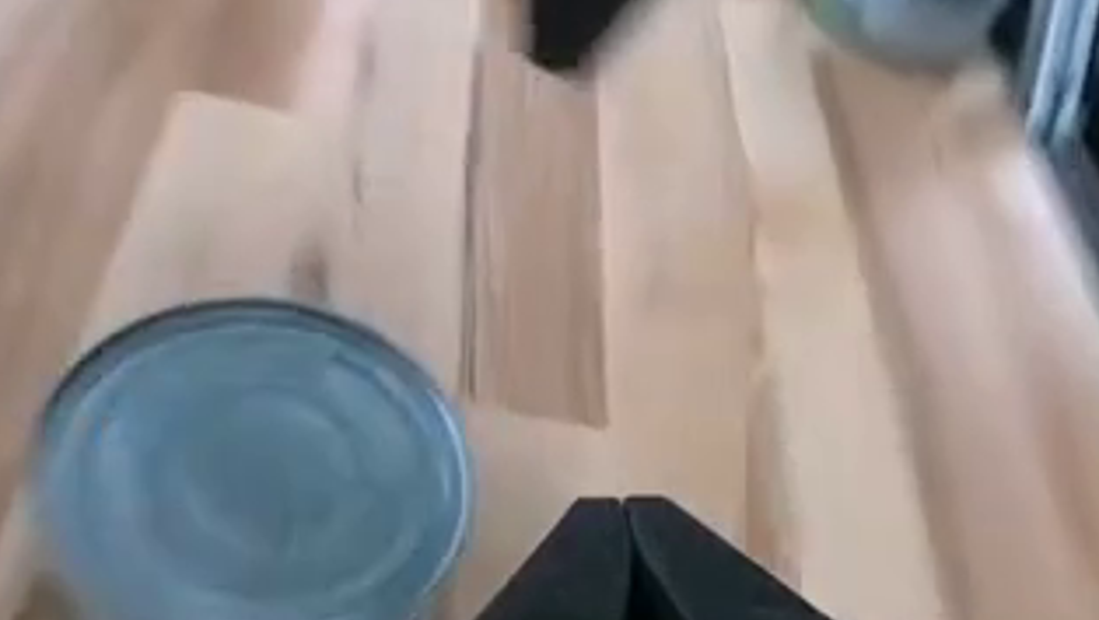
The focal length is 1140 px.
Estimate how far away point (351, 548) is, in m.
0.219
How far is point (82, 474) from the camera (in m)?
0.213
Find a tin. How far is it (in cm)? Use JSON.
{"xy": [250, 495], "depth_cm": 22.0}
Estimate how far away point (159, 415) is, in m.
0.222
